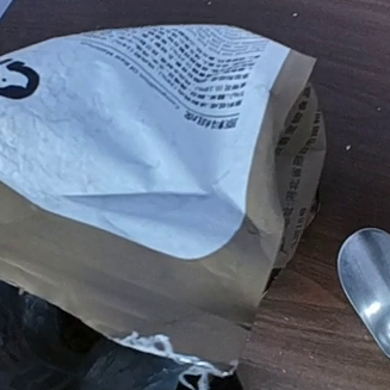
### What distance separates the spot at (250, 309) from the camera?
0.100 m or so.

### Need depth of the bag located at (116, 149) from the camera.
I'd estimate 0.112 m.

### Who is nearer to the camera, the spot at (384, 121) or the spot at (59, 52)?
It looks like the spot at (59, 52) is nearer.

